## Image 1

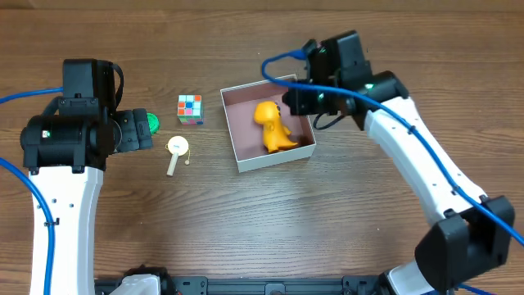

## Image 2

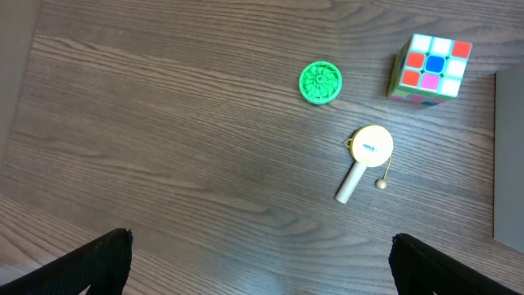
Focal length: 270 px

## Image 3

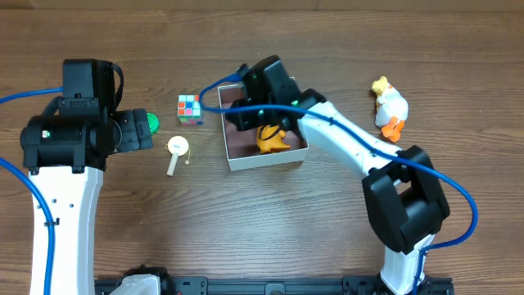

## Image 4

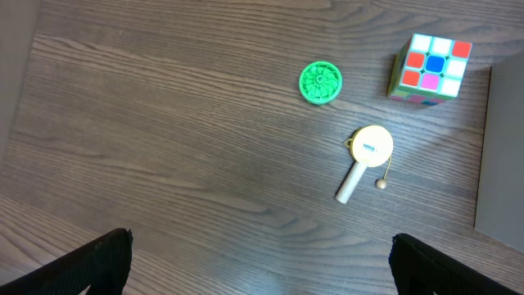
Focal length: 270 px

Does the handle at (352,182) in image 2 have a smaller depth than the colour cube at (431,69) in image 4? no
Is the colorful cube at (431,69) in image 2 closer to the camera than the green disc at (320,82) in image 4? yes
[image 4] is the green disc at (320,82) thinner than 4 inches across yes
